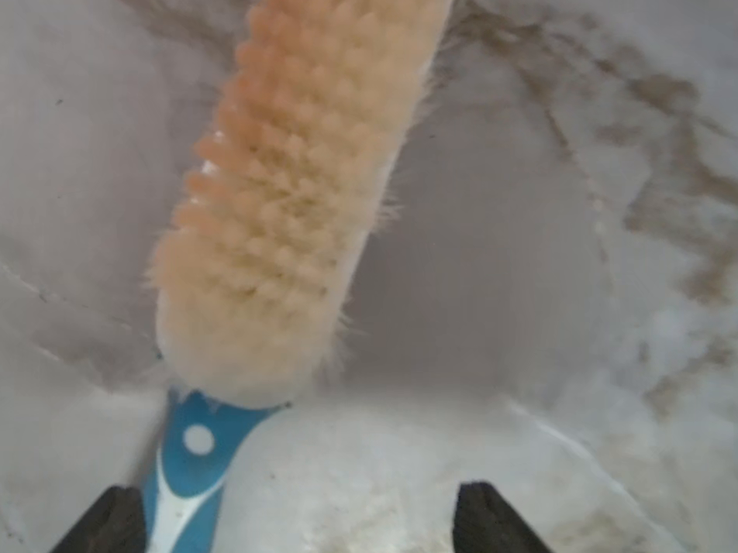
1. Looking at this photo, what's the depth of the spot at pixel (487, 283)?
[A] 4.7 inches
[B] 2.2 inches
A
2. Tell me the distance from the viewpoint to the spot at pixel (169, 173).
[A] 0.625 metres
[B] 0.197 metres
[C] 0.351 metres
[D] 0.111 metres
D
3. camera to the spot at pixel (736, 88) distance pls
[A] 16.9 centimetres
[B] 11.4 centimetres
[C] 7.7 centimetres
B
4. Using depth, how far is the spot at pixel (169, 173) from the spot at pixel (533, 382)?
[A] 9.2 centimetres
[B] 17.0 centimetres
A
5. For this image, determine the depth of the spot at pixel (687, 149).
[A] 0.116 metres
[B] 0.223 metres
A
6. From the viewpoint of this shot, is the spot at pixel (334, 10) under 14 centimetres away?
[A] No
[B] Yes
B
